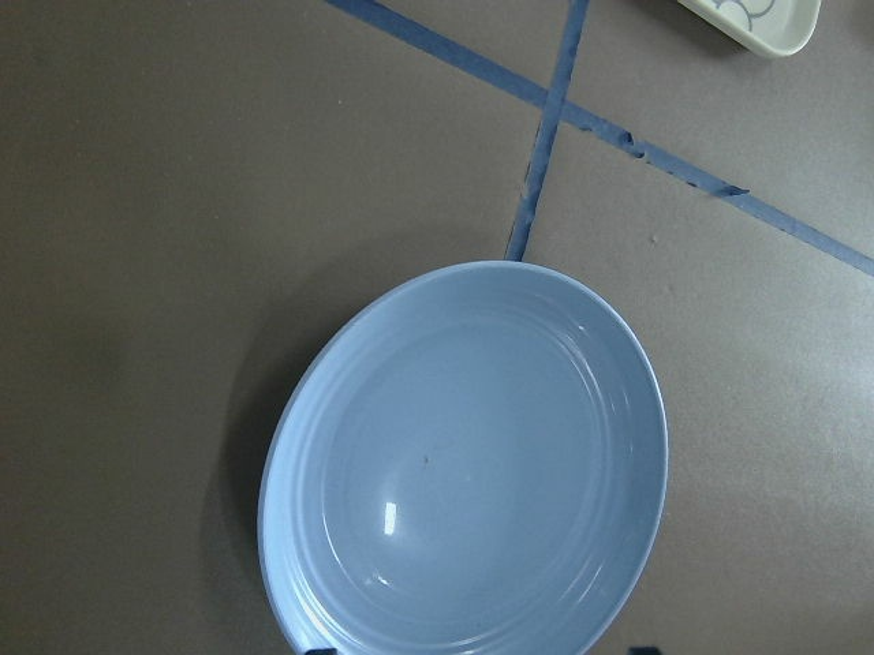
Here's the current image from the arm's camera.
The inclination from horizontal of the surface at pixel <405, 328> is 34°.
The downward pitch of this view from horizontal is 64°.
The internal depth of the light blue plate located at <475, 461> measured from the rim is 2 cm.
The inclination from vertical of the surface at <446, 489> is 89°.
